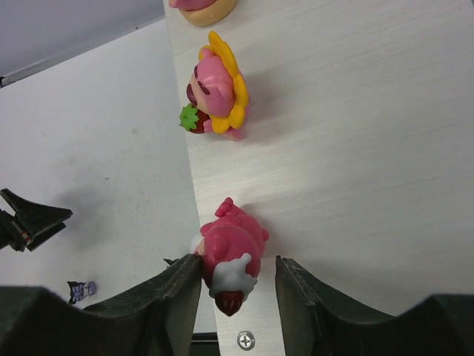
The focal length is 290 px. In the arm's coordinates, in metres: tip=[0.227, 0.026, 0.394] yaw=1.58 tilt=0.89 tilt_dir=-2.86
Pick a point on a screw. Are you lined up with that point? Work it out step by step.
Screw: at (245, 340)
Where the gripper would land if lowered vertically: (229, 213)
Offset right in the picture ~ 0.000 m
Offset up in the picture ~ -0.086 m
Picture right, in the arm's axes = (cos(yaw), sin(yaw)) = (cos(1.58), sin(1.58)) = (-0.009, 1.000)
Picture up, in the arm's axes = (-sin(yaw), cos(yaw)) = (-1.000, -0.009)
Move = offset right * picture right + offset up * picture up = 0.000 * (-0.009, 1.000) + (-0.086) * (-1.000, -0.009) = (0.086, 0.001) m
New position = tip + move = (0.227, 0.026) + (0.086, 0.001) = (0.313, 0.027) m
Length of the move = sqrt(0.086**2 + 0.001**2) = 0.086 m
Lined up (within 0.02 m)? 0.086 >= 0.02, so no
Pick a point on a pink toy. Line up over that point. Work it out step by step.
Pink toy: at (231, 248)
Where the gripper would land if lowered vertically: (229, 213)
Offset right in the picture ~ 0.008 m
Offset up in the picture ~ -0.012 m
Picture right, in the arm's axes = (cos(yaw), sin(yaw)) = (cos(1.58), sin(1.58)) = (-0.009, 1.000)
Picture up, in the arm's axes = (-sin(yaw), cos(yaw)) = (-1.000, -0.009)
Move = offset right * picture right + offset up * picture up = 0.008 * (-0.009, 1.000) + (-0.012) * (-1.000, -0.009) = (0.012, 0.008) m
New position = tip + move = (0.227, 0.026) + (0.012, 0.008) = (0.239, 0.034) m
Length of the move = sqrt(0.012**2 + 0.008**2) = 0.014 m
Lined up before moving (within 0.02 m)? 0.014 < 0.02, so yes
